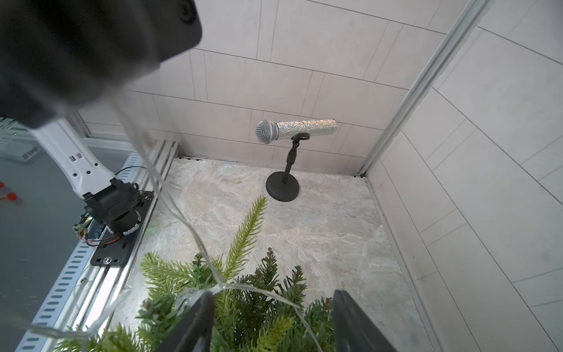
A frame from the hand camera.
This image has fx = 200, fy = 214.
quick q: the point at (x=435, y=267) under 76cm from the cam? Yep.
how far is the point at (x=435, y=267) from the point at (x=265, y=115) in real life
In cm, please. Around 62.5cm.
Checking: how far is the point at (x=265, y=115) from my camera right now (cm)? Around 66.4cm.
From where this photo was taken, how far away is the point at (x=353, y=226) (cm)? Around 64.1cm.
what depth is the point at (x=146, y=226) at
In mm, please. Around 526mm.
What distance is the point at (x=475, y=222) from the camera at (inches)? Around 16.5in.
